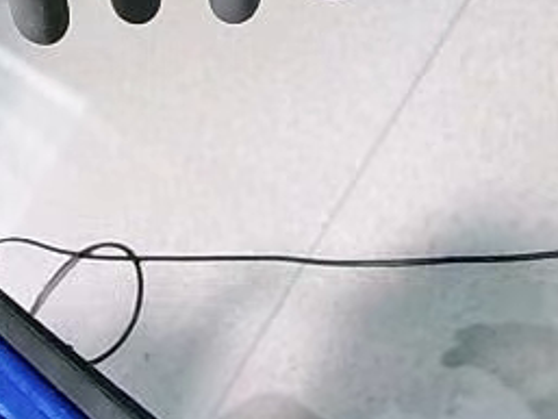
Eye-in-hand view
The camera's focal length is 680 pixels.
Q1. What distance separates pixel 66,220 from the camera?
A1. Pixel 66,220 has a depth from the camera of 79.1 cm.

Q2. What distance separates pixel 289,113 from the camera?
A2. Pixel 289,113 has a depth from the camera of 70.4 cm.

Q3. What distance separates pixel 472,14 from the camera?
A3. Pixel 472,14 has a depth from the camera of 64.8 cm.

